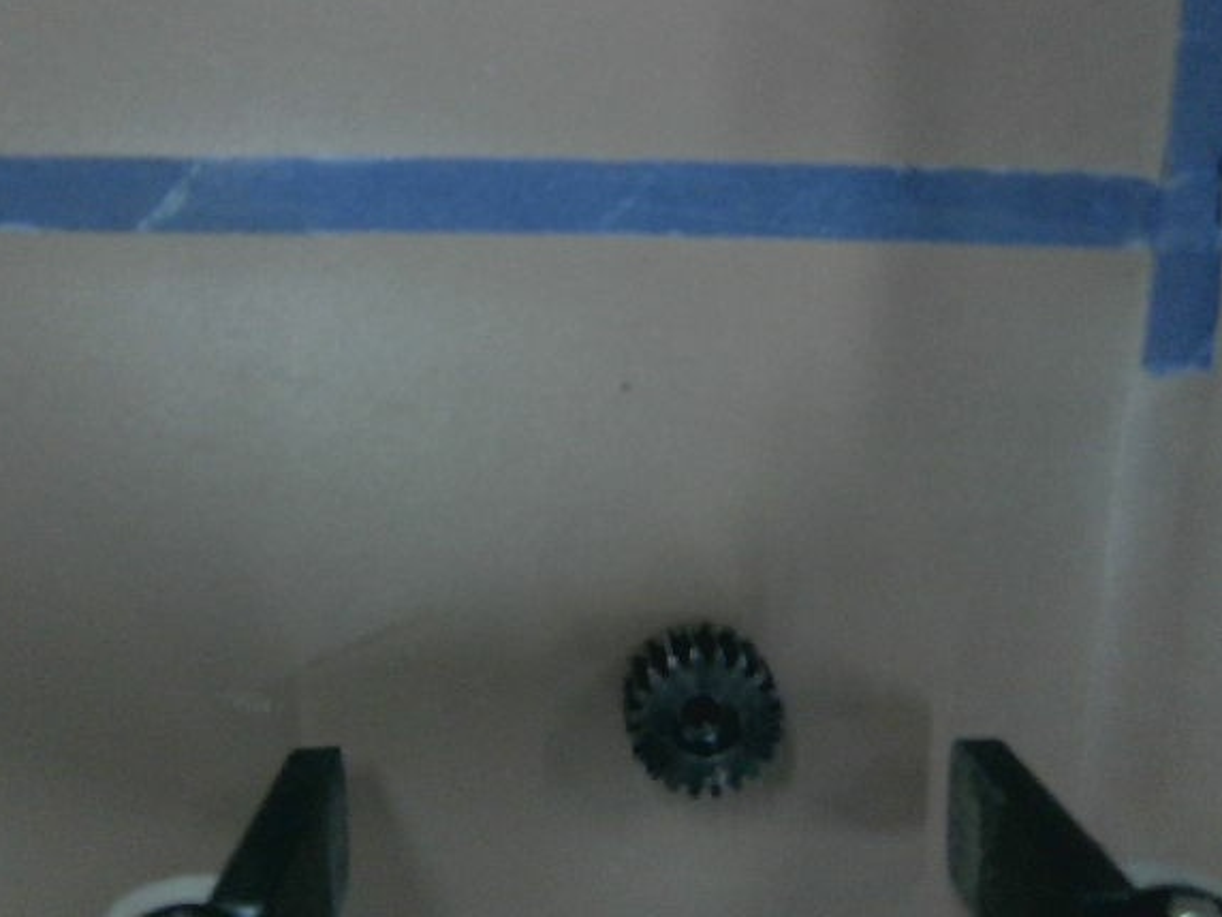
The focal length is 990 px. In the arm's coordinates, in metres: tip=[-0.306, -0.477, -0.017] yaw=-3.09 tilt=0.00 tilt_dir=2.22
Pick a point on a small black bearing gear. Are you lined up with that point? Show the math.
Small black bearing gear: at (703, 708)
Going straight down, the gripper lands at: (640, 763)
Offset right in the picture ~ 0.008 m
Offset up in the picture ~ 0.017 m
Picture right, in the arm's axes = (cos(yaw), sin(yaw)) = (cos(-3.09), sin(-3.09)) = (-0.999, -0.052)
Picture up, in the arm's axes = (-sin(yaw), cos(yaw)) = (0.052, -0.999)
Move = offset right * picture right + offset up * picture up = 0.008 * (-0.999, -0.052) + 0.017 * (0.052, -0.999) = (-0.007, -0.017) m
Goal = tip + move = (-0.306, -0.477) + (-0.007, -0.017) = (-0.313, -0.494) m
Length of the move = sqrt((-0.007)**2 + (-0.017)**2) = 0.018 m
Lined up (within 0.02 m)? 0.018 < 0.02, so yes
